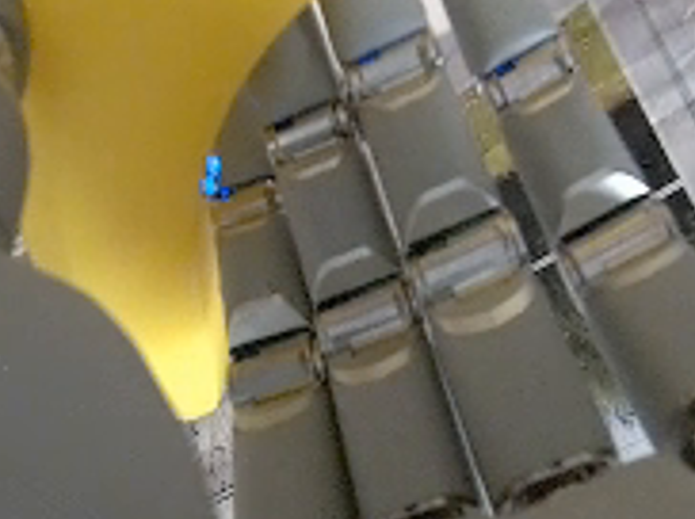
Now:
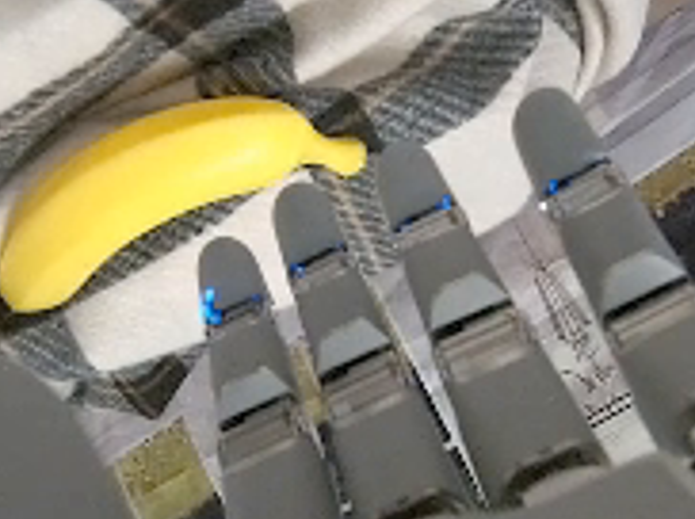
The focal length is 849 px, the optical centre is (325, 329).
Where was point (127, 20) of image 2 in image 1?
out of view
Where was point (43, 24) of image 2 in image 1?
out of view
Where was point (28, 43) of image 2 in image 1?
out of view
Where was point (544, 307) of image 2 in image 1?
out of view
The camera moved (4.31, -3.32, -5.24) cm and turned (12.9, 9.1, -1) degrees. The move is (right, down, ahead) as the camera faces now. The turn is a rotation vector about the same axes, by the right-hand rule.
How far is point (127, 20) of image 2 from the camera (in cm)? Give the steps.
Same point in image 1: out of view, so can't triangulate
Estimated depth ≈ 28.0 cm
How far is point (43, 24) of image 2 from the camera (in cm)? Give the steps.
Same point in image 1: out of view, so can't triangulate
Estimated depth ≈ 25.9 cm
